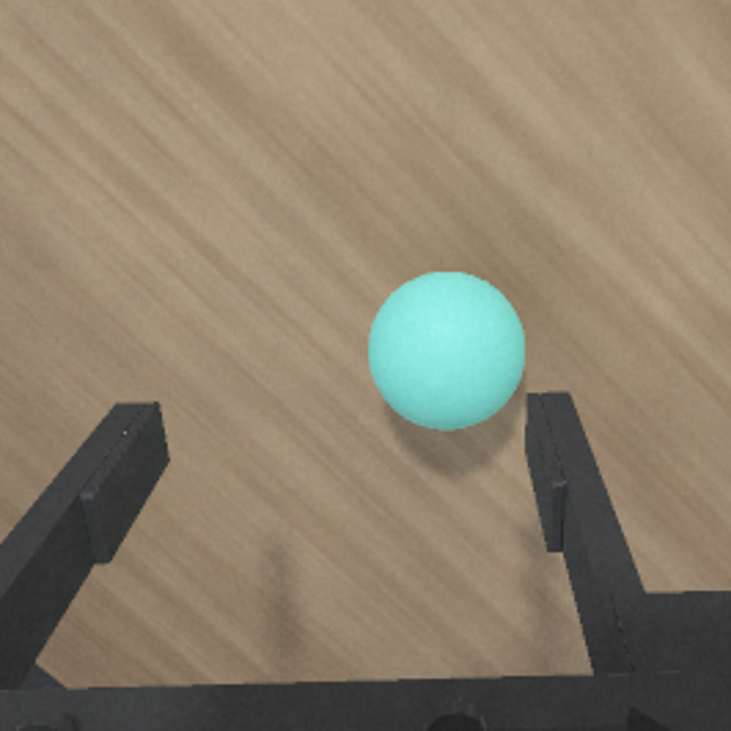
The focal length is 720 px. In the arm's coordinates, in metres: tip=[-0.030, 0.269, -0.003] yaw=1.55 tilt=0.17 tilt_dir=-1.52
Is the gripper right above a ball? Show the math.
Ball: at (446, 350)
Spot straight below the gripper: (399, 322)
Gap right in the picture ≈ 0.011 m
Gap up in the picture ≈ -0.004 m
Picture right, in the arm's axes = (cos(yaw), sin(yaw)) = (cos(1.55), sin(1.55)) = (0.021, 1.000)
Picture up, in the arm's axes = (-sin(yaw), cos(yaw)) = (-1.000, 0.021)
Move = gap right * picture right + gap up * picture up = 0.011 * (0.021, 1.000) + (-0.004) * (-1.000, 0.021) = (0.004, 0.011) m
New position = tip + move = (-0.030, 0.269) + (0.004, 0.011) = (-0.026, 0.280) m
Distance to move = sqrt(0.004^2 + 0.011^2) = 0.012 m
Lined up (within 0.02 m)? 0.012 < 0.02, so yes
